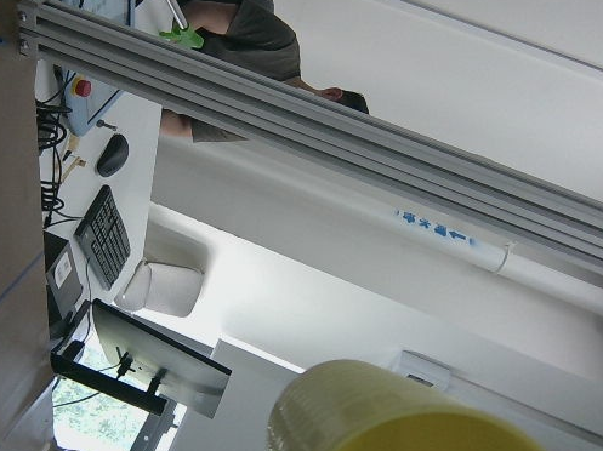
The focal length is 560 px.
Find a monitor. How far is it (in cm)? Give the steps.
Location: (177, 372)
Edge pixels: (96, 330), (221, 397)
Size in pixels = sqrt((221 - 96)**2 + (397 - 330)**2) = 142 px
Physical size ~ 31.4 cm
Depth = focal length * physical size / size in pixels = 560 * 31.4 / 142 = 123.8 cm
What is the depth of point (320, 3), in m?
2.431
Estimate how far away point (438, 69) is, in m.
2.454
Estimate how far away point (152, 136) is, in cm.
151.7
